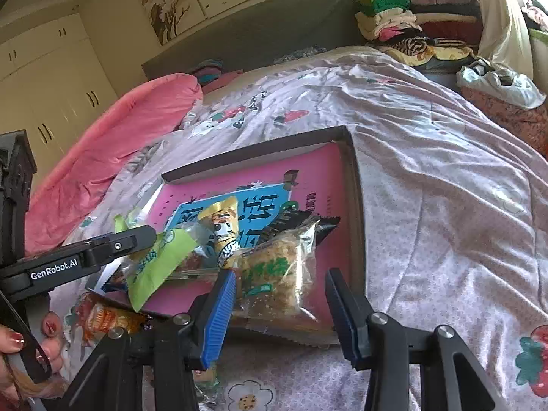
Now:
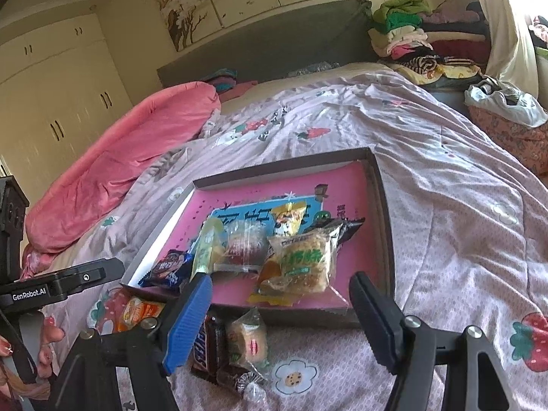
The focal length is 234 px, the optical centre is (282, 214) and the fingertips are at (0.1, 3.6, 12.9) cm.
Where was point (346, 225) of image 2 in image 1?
[319, 224]
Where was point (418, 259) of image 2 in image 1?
[403, 258]
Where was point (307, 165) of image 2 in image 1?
[278, 149]
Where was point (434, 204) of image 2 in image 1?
[424, 188]
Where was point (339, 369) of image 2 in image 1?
[299, 395]
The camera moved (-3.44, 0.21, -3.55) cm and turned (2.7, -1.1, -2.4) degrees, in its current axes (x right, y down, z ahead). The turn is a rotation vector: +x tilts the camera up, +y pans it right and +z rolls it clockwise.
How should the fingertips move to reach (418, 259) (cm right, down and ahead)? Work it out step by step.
Same point in image 1: (403, 258)
Lens distortion: too large to triangulate
Depth by eye ≈ 18.4 cm
Right of the camera ≈ 12.5 cm
Down from the camera ≈ 4.2 cm
From the fingertips = (right, down, depth) − fingertips = (12.5, 4.2, 18.4) − (0.1, 3.6, 12.9) = (12.4, 0.6, 5.5) cm
Would the fingertips close on that exact spot? no
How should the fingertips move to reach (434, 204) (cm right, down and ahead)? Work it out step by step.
Same point in image 1: (424, 188)
Lens distortion: too large to triangulate
Depth by eye ≈ 21.4 cm
Right of the camera ≈ 16.5 cm
Down from the camera ≈ -1.1 cm
From the fingertips = (right, down, depth) − fingertips = (16.5, -1.1, 21.4) − (0.1, 3.6, 12.9) = (16.4, -4.7, 8.5) cm
Would the fingertips close on that exact spot? no
